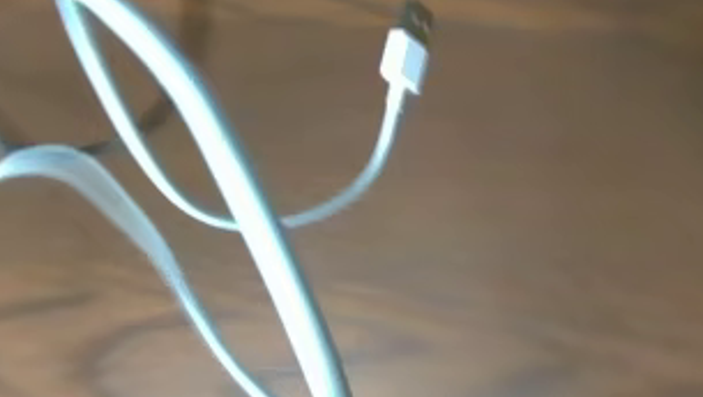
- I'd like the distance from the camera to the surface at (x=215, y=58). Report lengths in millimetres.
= 462
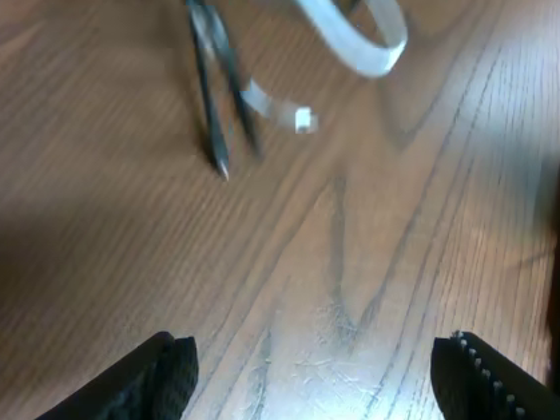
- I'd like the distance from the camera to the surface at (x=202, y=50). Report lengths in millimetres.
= 267
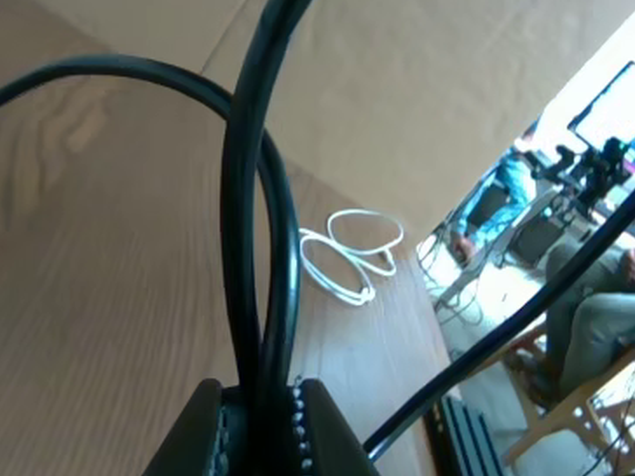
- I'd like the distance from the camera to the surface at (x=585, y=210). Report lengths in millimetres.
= 2243
